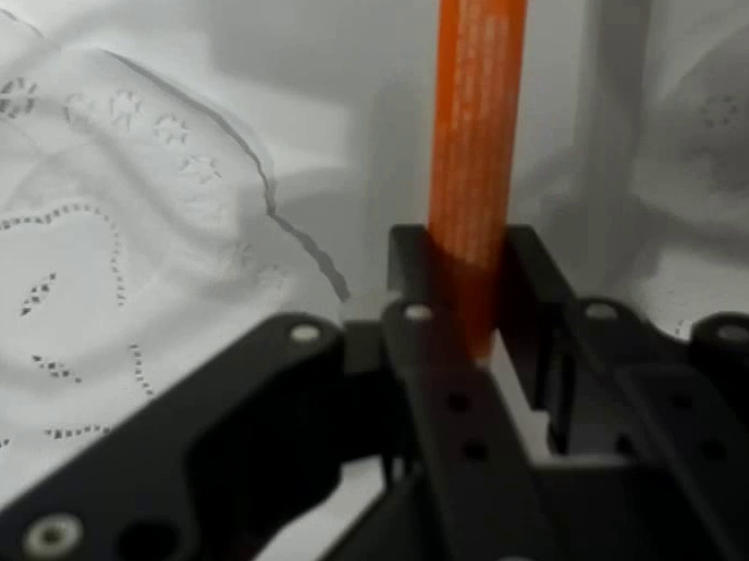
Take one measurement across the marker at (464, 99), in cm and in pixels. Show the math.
Actual span ≈ 1.6 cm
Opposite edges: (434, 97), (518, 103)
Span in the image = √((518 - 434)² + (103 - 97)²) = 84 px
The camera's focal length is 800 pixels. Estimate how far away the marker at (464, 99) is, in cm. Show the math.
Depth = focal length · actual span / span in the image = 800 · 1.6 / 84 = 15.2 cm
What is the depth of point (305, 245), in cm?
27.9
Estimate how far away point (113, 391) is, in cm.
30.7
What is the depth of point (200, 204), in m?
0.27
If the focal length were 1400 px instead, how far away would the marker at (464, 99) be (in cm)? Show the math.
Depth = focal length · actual span / span in the image = 1400 · 1.6 / 84 = 26.7 cm
